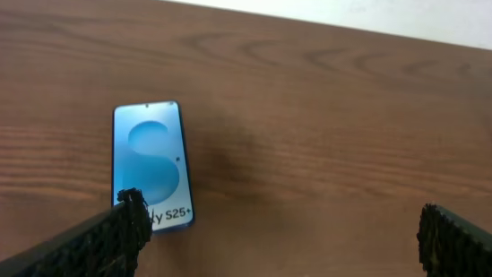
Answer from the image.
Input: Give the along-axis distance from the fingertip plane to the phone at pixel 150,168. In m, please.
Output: 0.181 meters
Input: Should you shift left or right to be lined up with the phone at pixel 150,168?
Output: left
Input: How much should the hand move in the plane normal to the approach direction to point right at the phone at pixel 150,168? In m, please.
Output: 0.143 meters to the left, then 0.114 meters down
